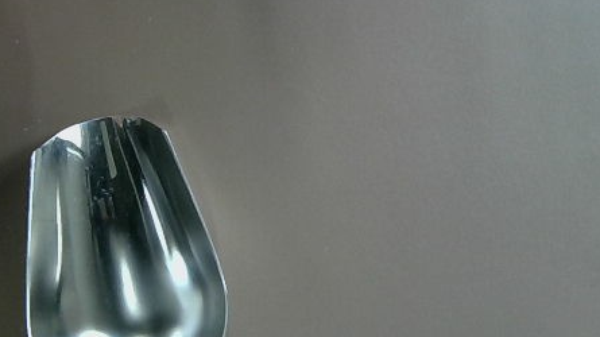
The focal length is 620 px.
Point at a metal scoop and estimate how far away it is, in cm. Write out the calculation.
Position in the image: (126, 289)
Endpoints: (27, 287), (224, 287)
Size in pixels = 224 − 27 = 197 px
Real size ≈ 9.6 cm
Distance = focal length × real size ÷ size in pixels = 620 × 9.6 ÷ 197 = 30.2 cm
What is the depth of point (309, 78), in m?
0.350
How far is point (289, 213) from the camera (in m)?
0.351
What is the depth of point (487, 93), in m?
0.359
